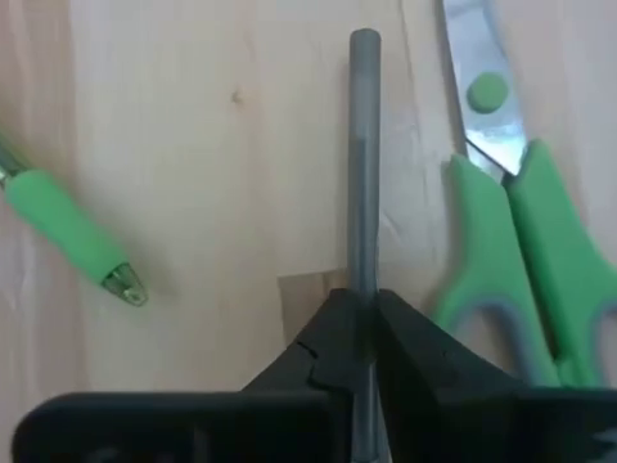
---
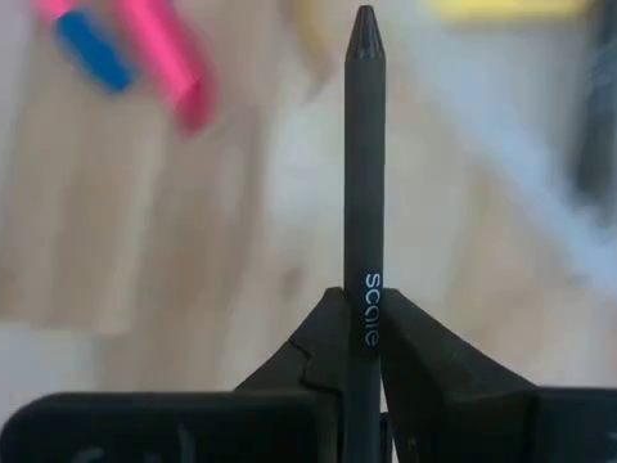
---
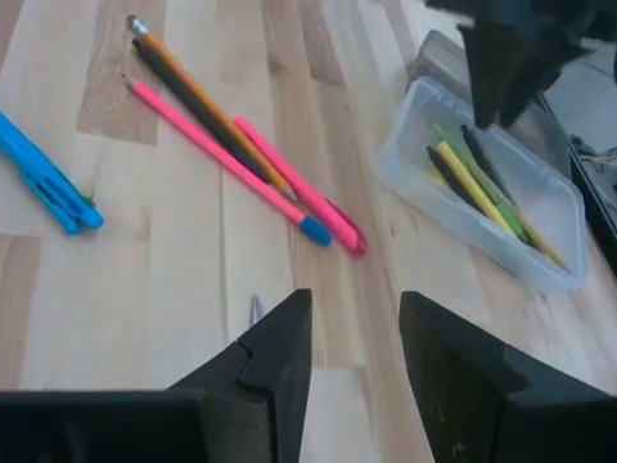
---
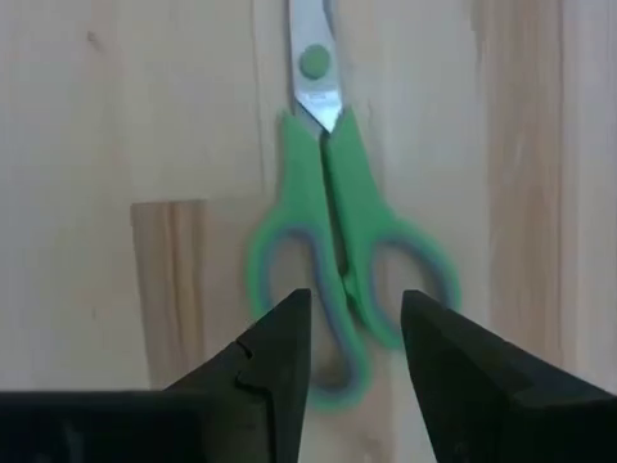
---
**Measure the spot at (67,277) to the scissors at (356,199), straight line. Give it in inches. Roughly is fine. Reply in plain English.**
About 4 inches apart.

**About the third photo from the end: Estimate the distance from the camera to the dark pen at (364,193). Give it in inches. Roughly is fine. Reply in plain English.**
The depth is 3 inches.

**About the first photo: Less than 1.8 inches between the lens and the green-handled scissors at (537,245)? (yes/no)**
no

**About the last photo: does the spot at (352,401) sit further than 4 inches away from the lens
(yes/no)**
yes

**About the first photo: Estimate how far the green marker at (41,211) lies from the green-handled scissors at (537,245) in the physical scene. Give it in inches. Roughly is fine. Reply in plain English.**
Looks like 5 inches.

